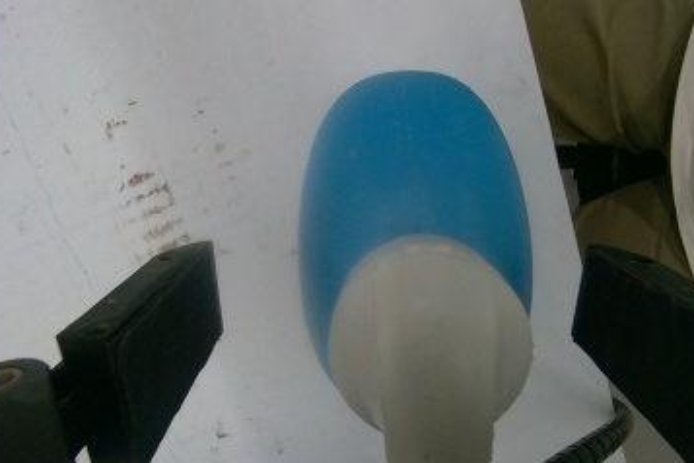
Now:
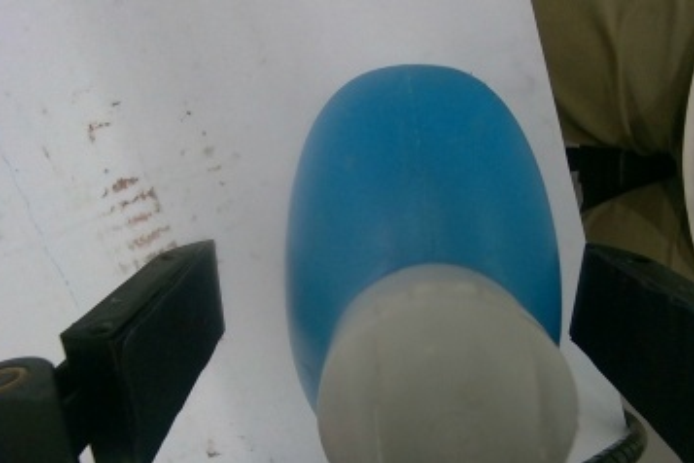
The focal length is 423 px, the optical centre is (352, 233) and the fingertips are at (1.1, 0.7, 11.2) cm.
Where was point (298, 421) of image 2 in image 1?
[303, 404]
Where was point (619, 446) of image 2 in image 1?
[604, 429]
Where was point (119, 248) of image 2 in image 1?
[134, 239]
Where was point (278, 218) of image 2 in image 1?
[285, 211]
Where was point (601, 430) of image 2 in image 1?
[588, 413]
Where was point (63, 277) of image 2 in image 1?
[81, 267]
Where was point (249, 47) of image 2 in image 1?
[258, 50]
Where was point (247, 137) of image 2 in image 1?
[256, 134]
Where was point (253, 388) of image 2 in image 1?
[261, 372]
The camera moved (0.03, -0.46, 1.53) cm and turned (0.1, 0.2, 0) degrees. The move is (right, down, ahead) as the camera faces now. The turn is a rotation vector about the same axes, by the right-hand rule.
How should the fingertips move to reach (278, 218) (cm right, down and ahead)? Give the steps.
Same point in image 1: (285, 211)
Lens distortion: small
Corrected for the turn = (285, 211) rotated by (-0.1, -0.2, 0) degrees = (283, 212)
Shift in y = 212 − 218 = -6 px, too small to triangulate
Estimated depth ≈ 24.8 cm
Right of the camera = (x − centre x) × depth ÷ focal length = (278 − 352) × 24.8 ÷ 423 = -4.3 cm
Down from the camera = (y − centre y) × depth ÷ focal length = (218 − 233) × 24.8 ÷ 423 = -0.9 cm
Offset = (right, down, depth) − fingertips = (-4.3, -0.9, 24.8) − (1.1, 0.7, 11.2) = (-5.4, -1.6, 13.6) cm
Between the fingers? no
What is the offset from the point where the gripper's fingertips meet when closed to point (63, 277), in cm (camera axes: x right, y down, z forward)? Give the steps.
Same point in image 1: (81, 267)
Lens distortion: small
Corrected for the turn = (81, 267) rotated by (-0.1, -0.2, 0) degrees = (79, 268)
Shift in x = 79 − 63 = 16 px
Pixels from centre = 79 − 352 = -273 px
Depth = (focal length × move right − pixels from centre × move ahead) ÷ shift = (423 × 0.03 − (-273) × 1.53) ÷ 16 = (12.69 − (-417.69)) ÷ 16 = 430.38 ÷ 16 = 26.9 cm
Right of the camera ≈ -18.6 cm
Down from the camera ≈ 2.8 cm
Offset = (right, down, depth) − fingertips = (-18.6, 2.8, 26.9) − (1.1, 0.7, 11.2) = (-19.7, 2.1, 15.7) cm
Between the fingers? no
